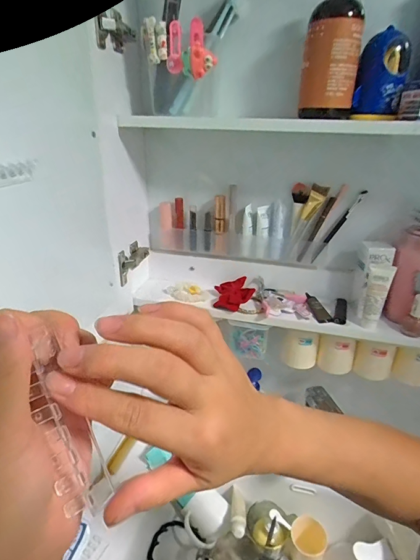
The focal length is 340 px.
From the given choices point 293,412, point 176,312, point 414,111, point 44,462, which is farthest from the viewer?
point 414,111

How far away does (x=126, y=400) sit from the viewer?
0.16 metres

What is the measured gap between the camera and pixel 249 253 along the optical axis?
651 mm

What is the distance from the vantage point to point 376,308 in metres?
0.55

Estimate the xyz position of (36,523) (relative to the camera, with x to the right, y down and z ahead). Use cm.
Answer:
(-7.4, 10.3, 14.6)

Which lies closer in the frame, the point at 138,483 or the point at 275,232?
the point at 138,483

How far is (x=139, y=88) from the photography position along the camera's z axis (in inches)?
23.67

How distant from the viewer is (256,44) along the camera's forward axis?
55.0 centimetres

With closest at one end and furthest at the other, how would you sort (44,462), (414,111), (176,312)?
1. (44,462)
2. (176,312)
3. (414,111)

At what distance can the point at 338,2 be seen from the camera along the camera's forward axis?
45.7cm

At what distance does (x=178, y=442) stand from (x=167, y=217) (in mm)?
555

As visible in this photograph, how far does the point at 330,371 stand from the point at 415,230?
290 millimetres

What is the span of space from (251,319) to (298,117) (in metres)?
0.33

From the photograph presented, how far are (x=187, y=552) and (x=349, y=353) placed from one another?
1.640ft

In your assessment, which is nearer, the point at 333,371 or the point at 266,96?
the point at 266,96

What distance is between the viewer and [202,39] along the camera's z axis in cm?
47.2

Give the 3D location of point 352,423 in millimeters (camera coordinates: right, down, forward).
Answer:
(118, 119, 284)

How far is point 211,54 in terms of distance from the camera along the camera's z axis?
481mm

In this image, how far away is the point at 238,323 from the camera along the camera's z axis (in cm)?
61.0

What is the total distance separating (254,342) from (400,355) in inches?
10.22

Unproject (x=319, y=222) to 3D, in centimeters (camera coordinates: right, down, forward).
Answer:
(19.5, -10.3, 61.7)

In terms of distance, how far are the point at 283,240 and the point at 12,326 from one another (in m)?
0.54

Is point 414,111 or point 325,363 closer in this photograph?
point 414,111
